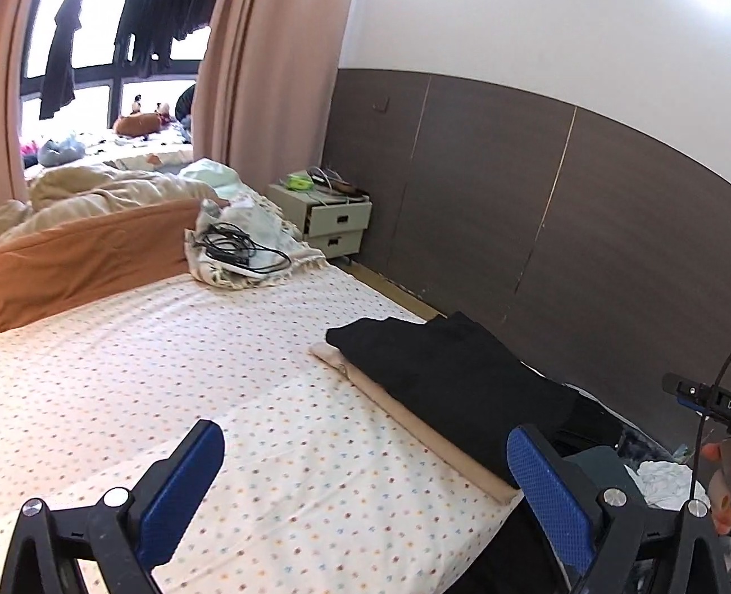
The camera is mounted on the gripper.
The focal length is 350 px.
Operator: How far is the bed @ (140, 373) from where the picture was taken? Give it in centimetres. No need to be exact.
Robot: The bed @ (140, 373) sits about 51 cm away.
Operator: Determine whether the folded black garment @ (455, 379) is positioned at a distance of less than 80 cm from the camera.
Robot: Yep
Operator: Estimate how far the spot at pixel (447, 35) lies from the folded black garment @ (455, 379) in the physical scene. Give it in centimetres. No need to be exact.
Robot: 169 cm or so.
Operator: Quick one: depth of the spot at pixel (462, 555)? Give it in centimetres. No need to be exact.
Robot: Estimated at 35 cm.
